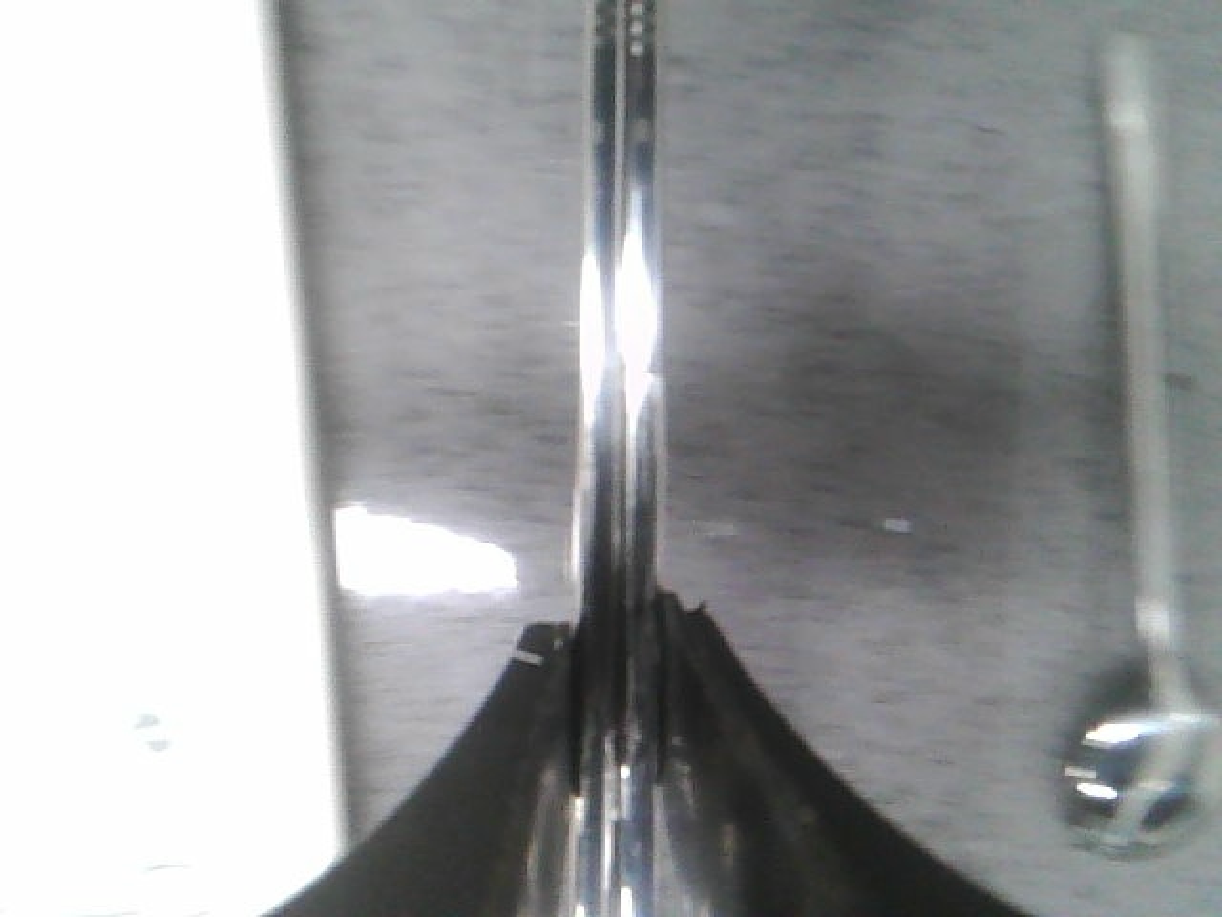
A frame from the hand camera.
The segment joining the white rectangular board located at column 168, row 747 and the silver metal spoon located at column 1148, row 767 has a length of 0.222 meters.
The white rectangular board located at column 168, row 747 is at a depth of 0.206 meters.
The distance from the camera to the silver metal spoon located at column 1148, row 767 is 0.221 meters.
